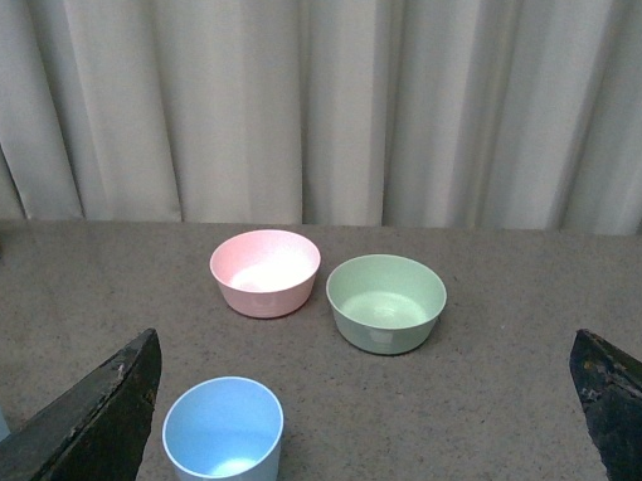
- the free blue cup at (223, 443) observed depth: 14.9 in.
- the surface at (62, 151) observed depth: 26.0 in.
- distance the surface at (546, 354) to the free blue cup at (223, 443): 12.5 in.
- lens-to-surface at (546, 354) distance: 19.3 in.
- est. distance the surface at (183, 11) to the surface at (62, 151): 10.0 in.
